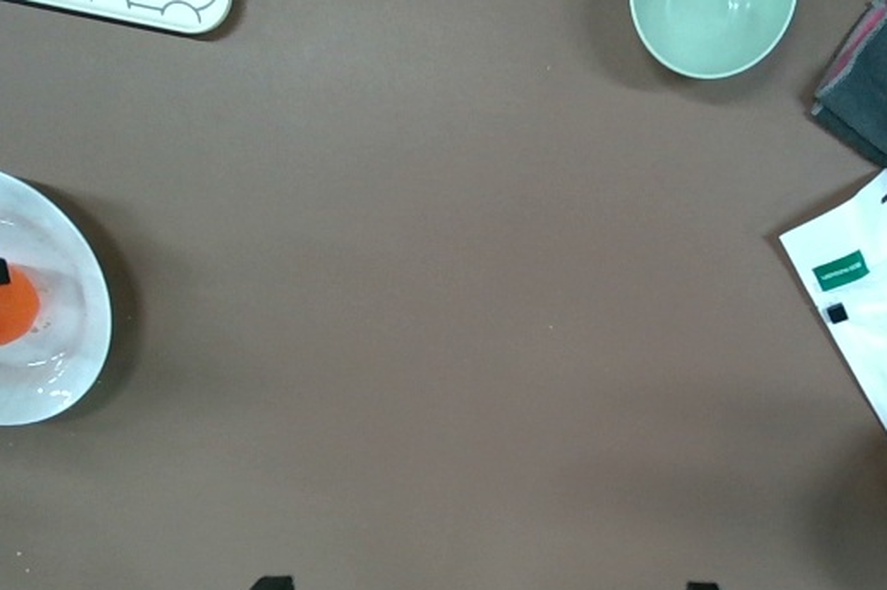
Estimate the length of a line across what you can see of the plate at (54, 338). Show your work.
Physical span ≈ 19.1 cm
Opposite edges: (49, 199), (49, 419)
Apparent span = 419 − 199 = 220 px
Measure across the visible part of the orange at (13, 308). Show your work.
Physical span ≈ 6.4 cm
Opposite edges: (13, 266), (13, 342)
Apparent span = 342 − 266 = 76 px
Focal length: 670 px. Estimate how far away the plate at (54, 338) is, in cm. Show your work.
Depth = focal length × physical span / apparent span = 670 × 19.1 / 220 = 58.2 cm
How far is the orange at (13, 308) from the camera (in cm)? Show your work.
Depth = focal length × physical span / apparent span = 670 × 6.4 / 76 = 56.4 cm
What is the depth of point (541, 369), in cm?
59.8
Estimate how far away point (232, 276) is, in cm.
58.2
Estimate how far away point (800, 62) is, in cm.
53.0
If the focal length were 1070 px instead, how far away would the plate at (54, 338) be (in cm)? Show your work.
Depth = focal length × physical span / apparent span = 1070 × 19.1 / 220 = 92.9 cm
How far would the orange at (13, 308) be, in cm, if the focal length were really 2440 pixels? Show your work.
Depth = focal length × physical span / apparent span = 2440 × 6.4 / 76 = 205.5 cm
